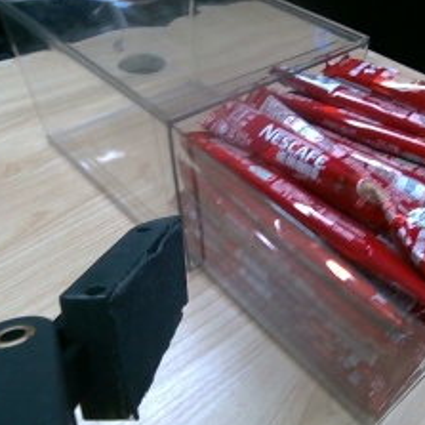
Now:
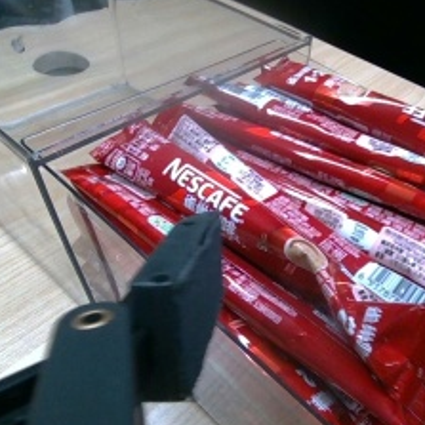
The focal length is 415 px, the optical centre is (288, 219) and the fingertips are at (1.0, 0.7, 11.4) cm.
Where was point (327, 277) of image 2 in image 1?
[390, 205]
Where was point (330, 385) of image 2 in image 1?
[391, 285]
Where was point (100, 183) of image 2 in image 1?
[209, 143]
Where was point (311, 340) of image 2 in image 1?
[376, 253]
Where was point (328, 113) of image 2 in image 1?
[384, 97]
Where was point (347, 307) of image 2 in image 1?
[406, 228]
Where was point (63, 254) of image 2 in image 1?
[160, 210]
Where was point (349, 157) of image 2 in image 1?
[403, 129]
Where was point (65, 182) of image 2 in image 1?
[183, 141]
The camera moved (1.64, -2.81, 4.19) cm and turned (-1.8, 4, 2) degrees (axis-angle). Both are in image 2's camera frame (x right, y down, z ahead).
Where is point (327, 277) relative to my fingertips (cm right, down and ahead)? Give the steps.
In image 1: (390, 205)
Lens distortion: small
Without the rotation = (390, 205) rotated by (1.8, -4, -2) degrees = (359, 189)
Parallax in y = 189 - 277 = -88 px
Pixels from centre = 189 - 219 = -30 px
Depth = (focal length * move down - pixels from centre * move ahead) / parallax = (415 * (-2.81) - (-30) * 4.19) / (-88) = (-1166.15 - (-125.7)) / (-88) = -1040.45 / (-88) = 11.8 cm
Right of the camera = (x - centre x) * depth / focal length = (327 - 288) * 11.8 / 415 = 1.1 cm
Down from the camera = (y - centre y) * depth / focal length = (277 - 219) * 11.8 / 415 = 1.6 cm
From the fingertips = (right, down, depth) - fingertips = (1.1, 1.6, 11.8) - (1.0, 0.7, 11.4) = (0.1, 0.9, 0.4) cm
Between the fingers? yes
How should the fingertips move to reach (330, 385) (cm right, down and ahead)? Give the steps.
In image 1: (391, 285)
Lens distortion: small
Without the rotation = (391, 285) rotated by (1.8, -4, -2) degrees = (362, 268)
Parallax in y = 268 - 385 = -117 px
Pixels from centre = 268 - 219 = 49 px
Depth = (focal length * move down - pixels from centre * move ahead) / parallax = (415 * (-2.81) - 49 * 4.19) / (-117) = (-1166.15 - 205.31) / (-117) = -1371.46 / (-117) = 11.7 cm
Right of the camera = (x - centre x) * depth / focal length = (330 - 288) * 11.7 / 415 = 1.2 cm
Down from the camera = (y - centre y) * depth / focal length = (385 - 219) * 11.7 / 415 = 4.7 cm
From the fingertips = (right, down, depth) - fingertips = (1.2, 4.7, 11.7) - (1.0, 0.7, 11.4) = (0.2, 4.0, 0.3) cm
Between the fingers? no
